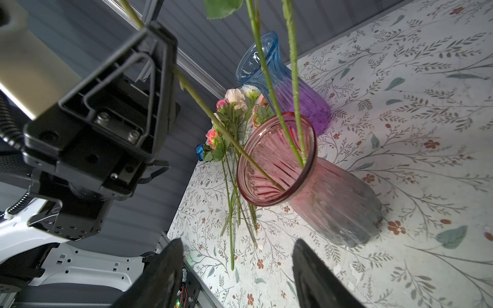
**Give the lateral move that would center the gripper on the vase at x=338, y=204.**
right 12.0 cm

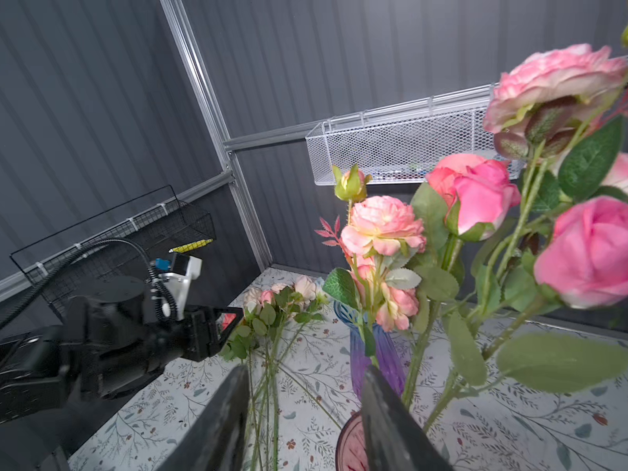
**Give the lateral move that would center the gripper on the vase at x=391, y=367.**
right 15.8 cm

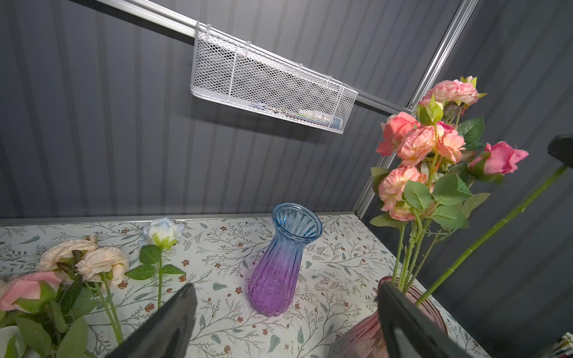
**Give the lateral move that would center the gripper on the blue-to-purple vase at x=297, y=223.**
right 2.7 cm

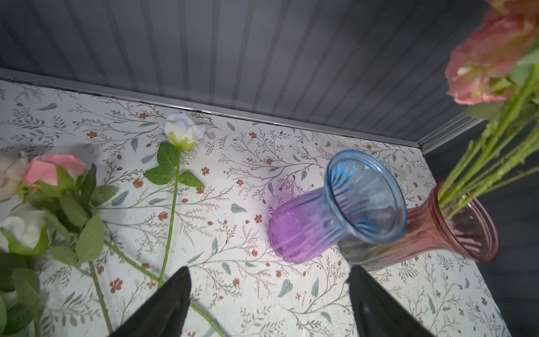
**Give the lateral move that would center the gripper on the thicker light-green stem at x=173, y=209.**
left 16.0 cm

